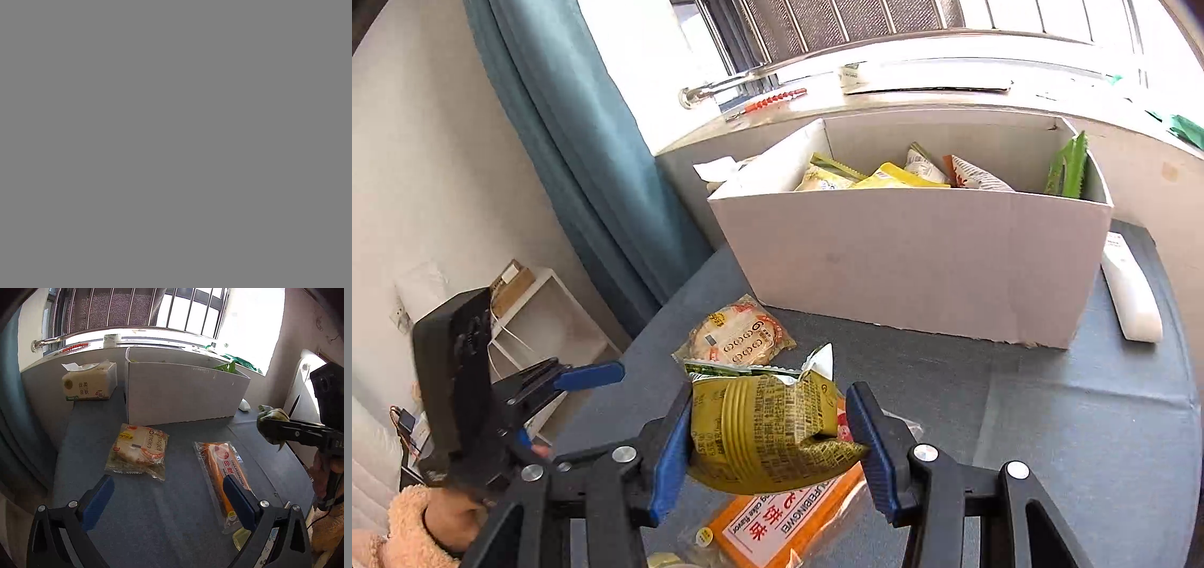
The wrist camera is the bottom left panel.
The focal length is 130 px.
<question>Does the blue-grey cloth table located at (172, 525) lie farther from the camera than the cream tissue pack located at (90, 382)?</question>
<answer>No.</answer>
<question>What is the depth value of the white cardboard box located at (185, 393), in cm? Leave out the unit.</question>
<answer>22.5</answer>
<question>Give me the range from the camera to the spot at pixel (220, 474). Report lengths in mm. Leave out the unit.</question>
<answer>179</answer>
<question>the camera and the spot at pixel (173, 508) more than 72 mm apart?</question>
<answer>Yes.</answer>
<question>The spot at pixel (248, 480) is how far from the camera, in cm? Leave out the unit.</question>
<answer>19.1</answer>
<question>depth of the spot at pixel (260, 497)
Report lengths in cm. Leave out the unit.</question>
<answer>16.7</answer>
